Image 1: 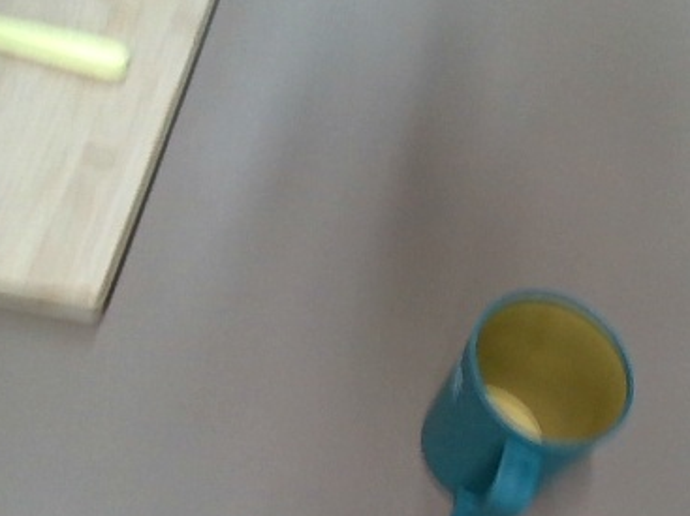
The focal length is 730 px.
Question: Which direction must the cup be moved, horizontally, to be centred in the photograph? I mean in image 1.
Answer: Left

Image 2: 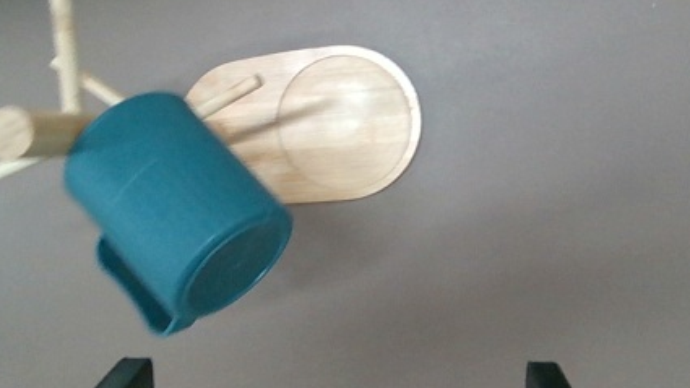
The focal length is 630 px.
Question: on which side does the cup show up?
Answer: Left

